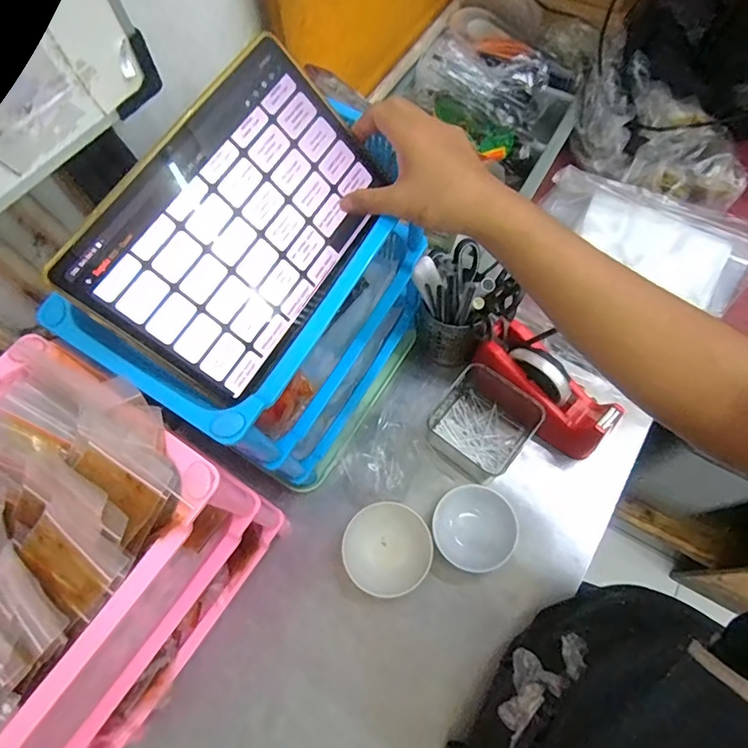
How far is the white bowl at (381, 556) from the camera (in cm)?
61.9
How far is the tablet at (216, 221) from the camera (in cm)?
39.3
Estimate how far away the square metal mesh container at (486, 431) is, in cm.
66.0
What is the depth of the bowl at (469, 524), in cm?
61.9
